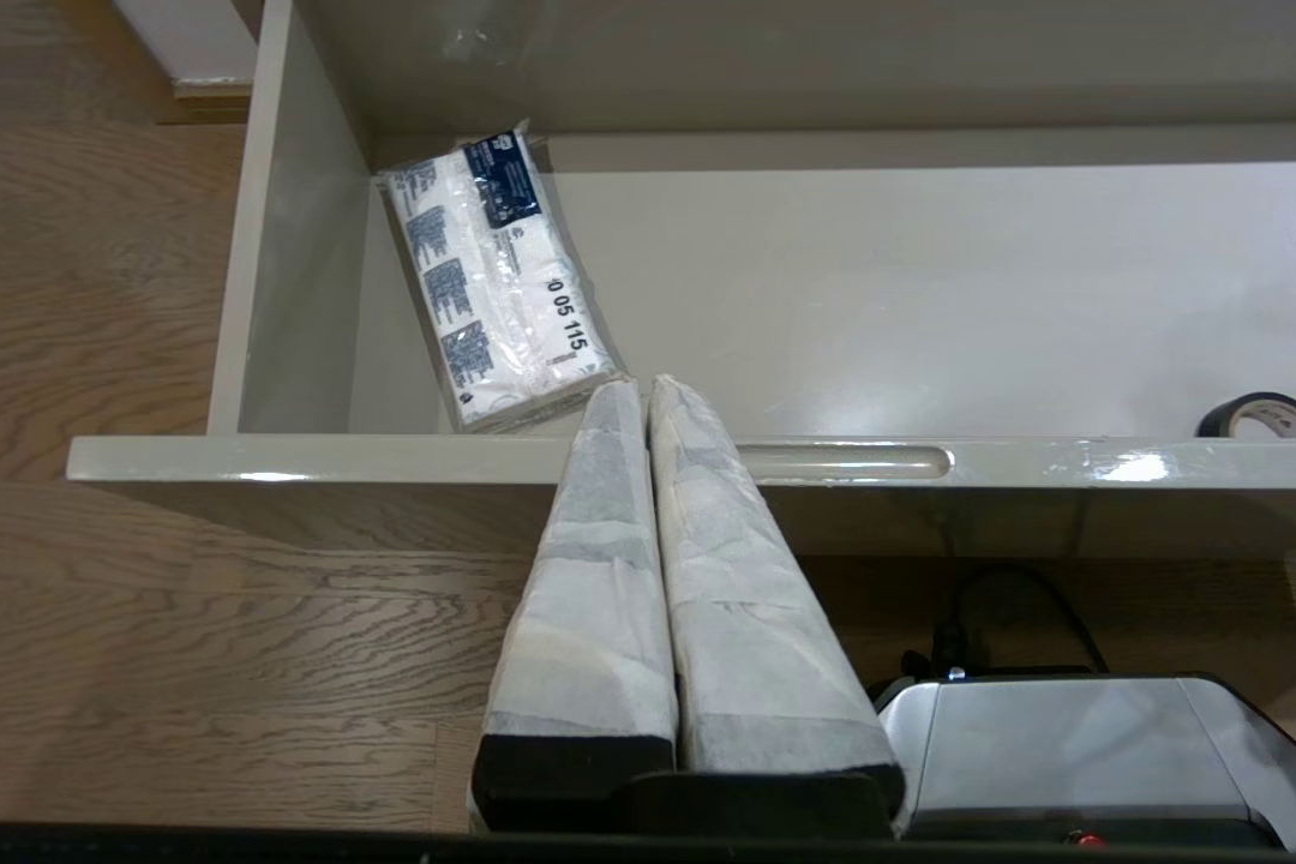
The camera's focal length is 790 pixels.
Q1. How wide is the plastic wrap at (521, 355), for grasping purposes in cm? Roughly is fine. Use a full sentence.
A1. The plastic wrap at (521, 355) measures 10 cm across.

